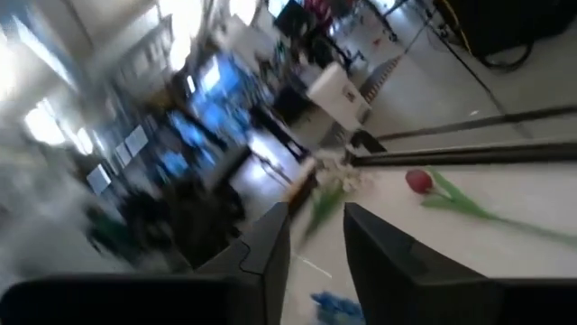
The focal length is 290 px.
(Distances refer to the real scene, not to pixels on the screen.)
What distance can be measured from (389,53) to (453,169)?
3.998 metres

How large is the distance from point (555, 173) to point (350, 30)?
529.5 cm

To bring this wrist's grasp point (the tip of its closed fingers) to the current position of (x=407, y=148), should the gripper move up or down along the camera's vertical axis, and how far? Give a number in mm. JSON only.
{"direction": "up", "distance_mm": 134}

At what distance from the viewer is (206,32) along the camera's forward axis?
178.35 inches

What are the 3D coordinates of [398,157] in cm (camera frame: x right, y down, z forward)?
(20.3, -1.3, 55.7)

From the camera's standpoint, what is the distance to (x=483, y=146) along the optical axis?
1.343ft

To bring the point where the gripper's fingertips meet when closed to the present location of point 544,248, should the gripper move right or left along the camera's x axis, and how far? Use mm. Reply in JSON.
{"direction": "right", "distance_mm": 234}

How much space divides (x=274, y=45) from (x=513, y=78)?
12.215ft

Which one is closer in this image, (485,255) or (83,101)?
(485,255)

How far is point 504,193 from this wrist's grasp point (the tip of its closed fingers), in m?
0.348

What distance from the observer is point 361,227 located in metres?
0.085

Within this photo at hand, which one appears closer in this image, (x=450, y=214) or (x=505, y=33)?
(x=450, y=214)

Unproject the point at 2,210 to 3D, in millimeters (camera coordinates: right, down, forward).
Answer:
(-4010, 644, 4034)

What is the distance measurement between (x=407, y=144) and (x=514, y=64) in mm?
810

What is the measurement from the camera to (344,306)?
370 mm

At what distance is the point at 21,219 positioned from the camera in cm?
416.6

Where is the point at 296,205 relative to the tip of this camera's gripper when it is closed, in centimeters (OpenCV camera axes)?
(0.2, 8.7, 64.9)

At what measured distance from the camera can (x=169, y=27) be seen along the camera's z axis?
4.352m

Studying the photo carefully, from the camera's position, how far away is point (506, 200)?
0.344 meters

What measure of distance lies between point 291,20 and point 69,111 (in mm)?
3436

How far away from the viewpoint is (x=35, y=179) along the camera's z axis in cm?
412.0

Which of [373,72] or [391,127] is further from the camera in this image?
[373,72]

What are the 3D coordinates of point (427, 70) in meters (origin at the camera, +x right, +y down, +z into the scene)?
(1.286, -0.879, 2.751)

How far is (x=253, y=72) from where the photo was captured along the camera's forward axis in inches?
188.66

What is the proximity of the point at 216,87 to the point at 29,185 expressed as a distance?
300.2 centimetres

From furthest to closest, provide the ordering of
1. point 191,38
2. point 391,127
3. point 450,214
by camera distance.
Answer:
1. point 191,38
2. point 391,127
3. point 450,214

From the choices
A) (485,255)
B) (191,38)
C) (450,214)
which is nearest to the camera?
(485,255)
